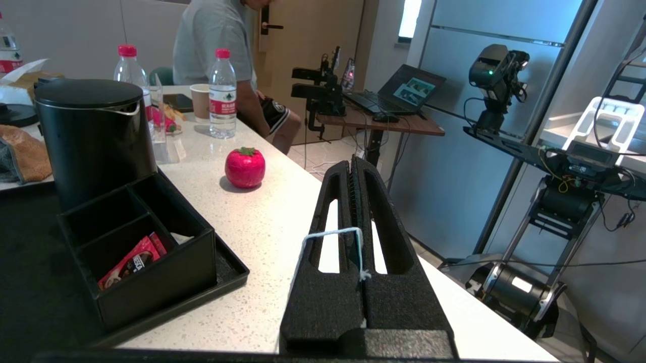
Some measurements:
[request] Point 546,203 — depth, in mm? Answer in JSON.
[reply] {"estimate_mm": 1002}
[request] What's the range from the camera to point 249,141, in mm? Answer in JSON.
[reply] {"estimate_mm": 817}
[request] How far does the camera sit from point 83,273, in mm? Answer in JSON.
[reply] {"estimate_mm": 311}
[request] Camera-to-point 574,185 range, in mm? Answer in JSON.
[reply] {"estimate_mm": 948}
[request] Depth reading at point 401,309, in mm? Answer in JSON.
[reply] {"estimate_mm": 68}
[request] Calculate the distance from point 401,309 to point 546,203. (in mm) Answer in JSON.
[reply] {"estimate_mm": 1158}
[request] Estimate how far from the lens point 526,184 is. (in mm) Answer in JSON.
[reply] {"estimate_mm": 1328}
